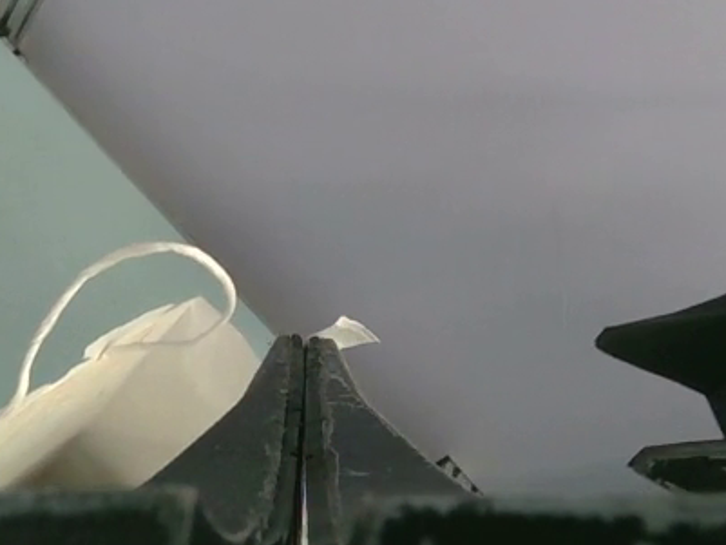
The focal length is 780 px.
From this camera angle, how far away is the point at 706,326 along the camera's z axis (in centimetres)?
43.1

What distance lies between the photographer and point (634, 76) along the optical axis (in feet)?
2.29

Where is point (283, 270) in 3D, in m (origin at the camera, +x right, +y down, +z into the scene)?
(-0.094, -0.002, 0.899)

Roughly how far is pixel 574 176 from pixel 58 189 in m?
0.51

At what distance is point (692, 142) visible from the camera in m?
0.70

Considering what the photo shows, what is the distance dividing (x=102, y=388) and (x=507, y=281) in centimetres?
49.9

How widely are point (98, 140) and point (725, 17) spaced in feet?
2.21

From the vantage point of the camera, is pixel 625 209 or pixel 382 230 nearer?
pixel 625 209

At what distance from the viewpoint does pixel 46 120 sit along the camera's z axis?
0.81 m

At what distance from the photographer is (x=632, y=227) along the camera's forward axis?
74.8 centimetres

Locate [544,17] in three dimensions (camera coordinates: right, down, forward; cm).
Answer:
(16.1, -22.9, 70.3)

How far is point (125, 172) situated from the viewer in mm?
920

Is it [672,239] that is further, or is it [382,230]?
[382,230]

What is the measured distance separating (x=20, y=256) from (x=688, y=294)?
0.62m

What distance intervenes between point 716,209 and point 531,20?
0.778 ft

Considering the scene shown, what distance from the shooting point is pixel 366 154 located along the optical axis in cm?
81.1

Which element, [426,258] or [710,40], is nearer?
[710,40]

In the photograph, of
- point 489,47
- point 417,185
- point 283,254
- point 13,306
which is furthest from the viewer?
point 283,254

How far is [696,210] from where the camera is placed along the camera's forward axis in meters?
0.72

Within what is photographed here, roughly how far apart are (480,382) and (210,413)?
493mm

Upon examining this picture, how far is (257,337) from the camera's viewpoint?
82.9 cm

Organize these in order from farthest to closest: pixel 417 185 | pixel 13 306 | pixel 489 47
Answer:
pixel 417 185, pixel 489 47, pixel 13 306

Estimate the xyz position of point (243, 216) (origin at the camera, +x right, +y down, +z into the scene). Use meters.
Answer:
(-0.139, -0.065, 0.891)
